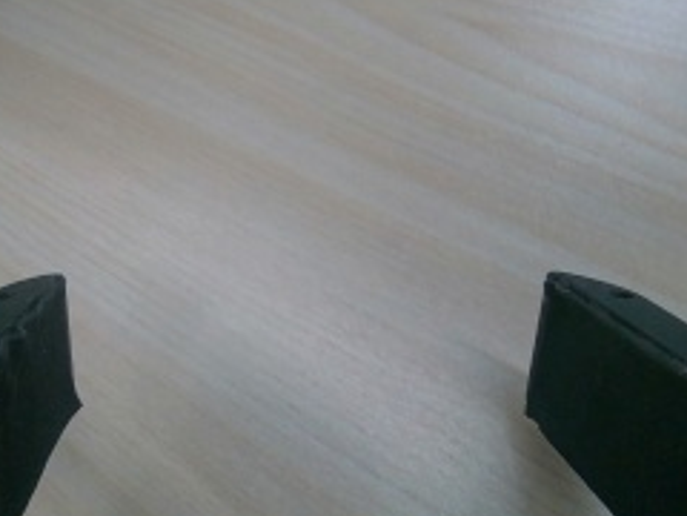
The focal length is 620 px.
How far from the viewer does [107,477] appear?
0.374ft

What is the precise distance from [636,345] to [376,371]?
2.18 inches

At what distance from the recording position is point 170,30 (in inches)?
6.90

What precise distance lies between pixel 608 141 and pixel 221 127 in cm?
8.9

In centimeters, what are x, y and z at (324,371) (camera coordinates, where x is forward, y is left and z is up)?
(12.4, 0.4, -2.2)

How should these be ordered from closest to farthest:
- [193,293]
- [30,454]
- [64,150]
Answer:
[30,454], [193,293], [64,150]

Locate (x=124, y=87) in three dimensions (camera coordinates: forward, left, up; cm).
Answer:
(16.5, 6.0, 4.7)

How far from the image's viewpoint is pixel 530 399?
118 millimetres

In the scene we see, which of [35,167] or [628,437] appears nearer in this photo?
[628,437]

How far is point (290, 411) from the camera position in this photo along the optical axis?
4.72 inches

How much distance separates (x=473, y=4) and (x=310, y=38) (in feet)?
0.14

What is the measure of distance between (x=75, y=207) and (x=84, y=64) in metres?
0.05

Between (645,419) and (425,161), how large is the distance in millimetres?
84

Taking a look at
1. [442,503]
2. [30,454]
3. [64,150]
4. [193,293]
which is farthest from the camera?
[64,150]

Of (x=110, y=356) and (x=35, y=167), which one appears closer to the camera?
(x=110, y=356)

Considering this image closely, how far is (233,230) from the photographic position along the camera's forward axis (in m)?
0.14

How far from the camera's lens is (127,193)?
0.15 m

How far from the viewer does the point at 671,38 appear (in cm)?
16.3

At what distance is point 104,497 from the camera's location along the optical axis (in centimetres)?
11.2

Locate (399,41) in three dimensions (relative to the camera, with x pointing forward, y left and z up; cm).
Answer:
(16.8, -1.4, 5.7)

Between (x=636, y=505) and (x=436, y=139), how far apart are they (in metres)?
0.09

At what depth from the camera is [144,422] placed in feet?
0.39

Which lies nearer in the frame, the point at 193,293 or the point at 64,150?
the point at 193,293
